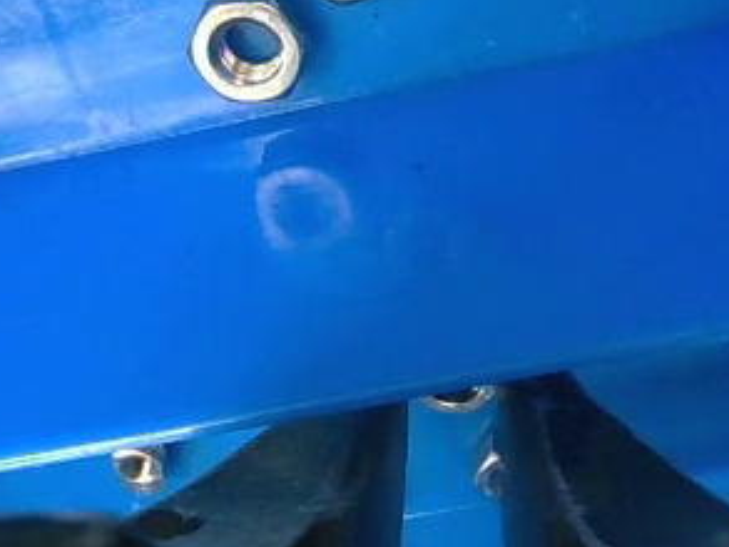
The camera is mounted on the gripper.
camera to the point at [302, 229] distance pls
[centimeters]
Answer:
11.0
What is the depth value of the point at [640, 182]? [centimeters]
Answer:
9.9
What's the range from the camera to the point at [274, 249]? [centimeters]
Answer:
10.8
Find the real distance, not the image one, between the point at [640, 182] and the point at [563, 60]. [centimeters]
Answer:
3.1
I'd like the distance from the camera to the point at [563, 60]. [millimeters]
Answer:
123
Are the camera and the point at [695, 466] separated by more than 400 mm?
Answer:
no
